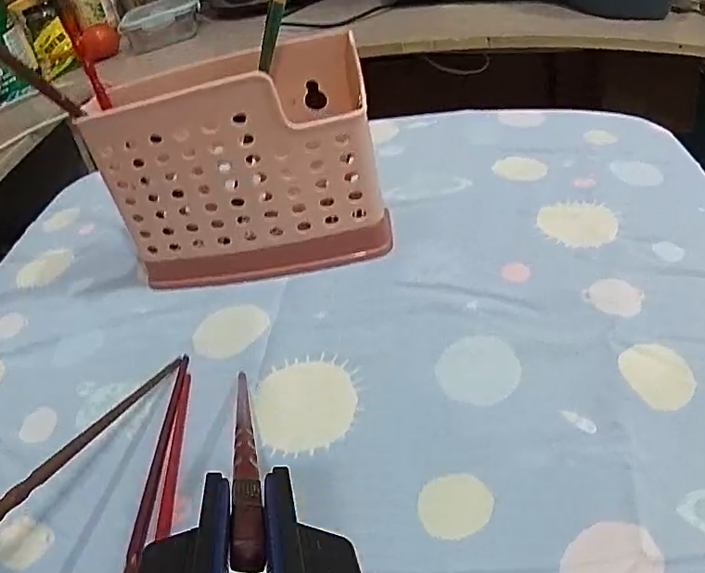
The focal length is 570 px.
which farther the spot at (302, 241) vs the spot at (40, 109) ... spot at (40, 109)
larger camera distance the spot at (441, 222) or the spot at (304, 357) ... spot at (441, 222)
depth to the spot at (393, 388) (millimetres) ... 308
Euclidean distance the spot at (40, 109) to the spot at (304, 357) (millimetres) ... 618
the spot at (289, 311) to the spot at (393, 388) straight line (millimetres) ... 98
measured distance the spot at (411, 224) to the spot at (302, 241) (millimetres) ... 85
the spot at (411, 224) observed depth (millimetres) ... 426
